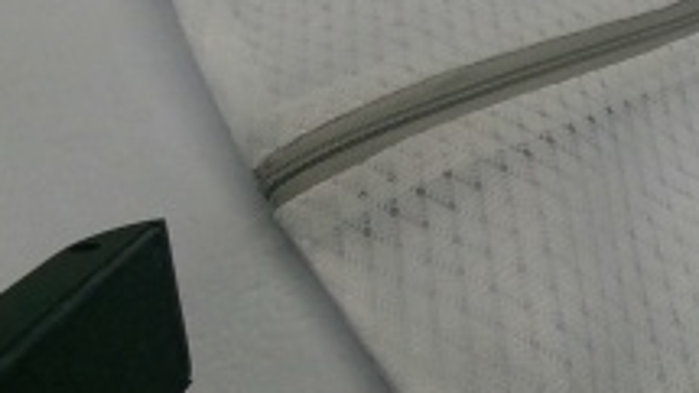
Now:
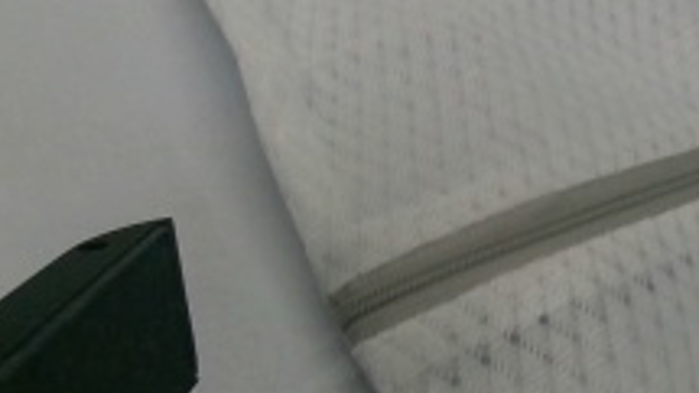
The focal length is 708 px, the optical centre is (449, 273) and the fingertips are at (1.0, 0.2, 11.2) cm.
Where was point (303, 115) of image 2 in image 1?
[229, 24]
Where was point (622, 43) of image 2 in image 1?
out of view
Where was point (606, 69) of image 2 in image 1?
out of view
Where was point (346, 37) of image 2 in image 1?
out of view
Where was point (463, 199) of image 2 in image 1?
[372, 78]
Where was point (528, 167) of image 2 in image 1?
[434, 48]
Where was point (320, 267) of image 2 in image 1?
[244, 147]
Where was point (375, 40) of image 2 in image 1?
out of view
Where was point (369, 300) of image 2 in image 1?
[286, 168]
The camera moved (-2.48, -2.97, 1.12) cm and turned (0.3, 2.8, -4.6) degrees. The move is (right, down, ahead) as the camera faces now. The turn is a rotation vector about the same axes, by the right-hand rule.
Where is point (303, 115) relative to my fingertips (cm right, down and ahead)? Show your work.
Match in image 1: (229, 24)
Lens distortion: small
Corrected for the turn = (229, 24) rotated by (-0.3, -2.8, 4.6) degrees = (212, 6)
Shift in y = 6 − 115 = -109 px
Pixels from centre = 6 − 273 = -267 px
Depth = (focal length × move down − pixels from centre × move ahead) ÷ shift = (708 × (-2.97) − (-267) × 1.12) ÷ (-109) = (-2102.76 − (-299.04)) ÷ (-109) = -1803.72 ÷ (-109) = 16.5 cm
Right of the camera = (x − centre x) × depth ÷ focal length = (303 − 449) × 16.5 ÷ 708 = -3.4 cm
Down from the camera = (y − centre y) × depth ÷ focal length = (115 − 273) × 16.5 ÷ 708 = -3.7 cm
From the fingertips = (right, down, depth) − fingertips = (-3.4, -3.7, 16.5) − (1.0, 0.2, 11.2) = (-4.4, -3.9, 5.3) cm
Between the fingers? no
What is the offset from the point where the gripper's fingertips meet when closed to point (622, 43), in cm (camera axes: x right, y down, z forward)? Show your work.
Match in image 1: out of view, so can't triangulate
Depth ≈ 18.8 cm
Right of the camera = (x − centre x) × depth ÷ focal length = (622 − 449) × 18.8 ÷ 708 = 4.6 cm
Down from the camera = (y − centre y) × depth ÷ focal length = (43 − 273) × 18.8 ÷ 708 = -6.1 cm
From the fingertips = (right, down, depth) − fingertips = (4.6, -6.1, 18.8) − (1.0, 0.2, 11.2) = (3.6, -6.3, 7.6) cm
Between the fingers? no
